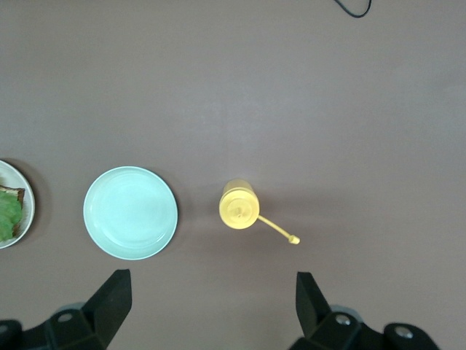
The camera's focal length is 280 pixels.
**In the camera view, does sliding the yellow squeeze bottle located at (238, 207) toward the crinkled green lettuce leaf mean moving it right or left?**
Left.

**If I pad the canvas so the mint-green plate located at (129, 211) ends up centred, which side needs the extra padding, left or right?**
Left.

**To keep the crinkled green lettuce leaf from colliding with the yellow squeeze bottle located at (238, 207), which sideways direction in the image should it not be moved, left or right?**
Right.

